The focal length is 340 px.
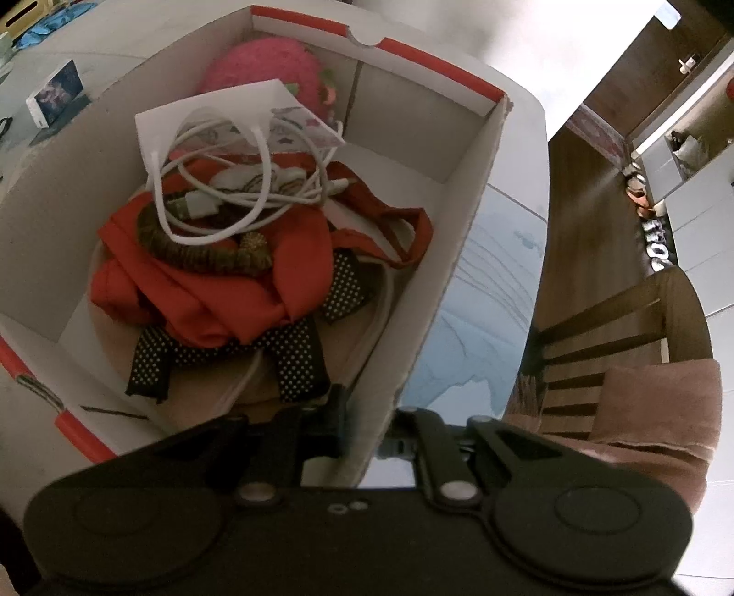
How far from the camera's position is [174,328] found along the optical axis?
0.434ft

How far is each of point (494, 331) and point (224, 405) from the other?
0.19 m

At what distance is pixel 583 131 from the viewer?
5.726ft

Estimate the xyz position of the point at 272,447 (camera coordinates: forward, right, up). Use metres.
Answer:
(0.073, -0.021, -0.030)

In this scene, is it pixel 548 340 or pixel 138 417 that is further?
pixel 548 340

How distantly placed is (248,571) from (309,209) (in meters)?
0.17

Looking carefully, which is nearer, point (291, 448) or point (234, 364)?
point (291, 448)

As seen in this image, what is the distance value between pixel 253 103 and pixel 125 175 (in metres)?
0.13

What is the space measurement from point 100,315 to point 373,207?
19.3 cm

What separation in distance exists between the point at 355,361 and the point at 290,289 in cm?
5.6

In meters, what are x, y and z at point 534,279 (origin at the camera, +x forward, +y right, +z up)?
(0.272, 0.150, 0.034)

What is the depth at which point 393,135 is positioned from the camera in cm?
24.9

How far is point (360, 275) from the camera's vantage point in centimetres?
18.1

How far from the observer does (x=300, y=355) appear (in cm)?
16.8

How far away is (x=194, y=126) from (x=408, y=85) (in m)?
0.16

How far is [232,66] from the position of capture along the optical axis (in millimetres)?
168

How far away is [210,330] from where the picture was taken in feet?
0.46

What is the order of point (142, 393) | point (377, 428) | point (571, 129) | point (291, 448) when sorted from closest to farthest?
point (291, 448)
point (377, 428)
point (142, 393)
point (571, 129)

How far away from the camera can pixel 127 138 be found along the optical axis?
6.20 inches

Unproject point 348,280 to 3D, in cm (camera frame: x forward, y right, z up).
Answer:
(17.9, -0.8, 2.0)

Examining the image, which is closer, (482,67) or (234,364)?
(234,364)

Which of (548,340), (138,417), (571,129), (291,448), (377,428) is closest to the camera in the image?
(291,448)

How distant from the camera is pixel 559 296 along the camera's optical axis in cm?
118.5
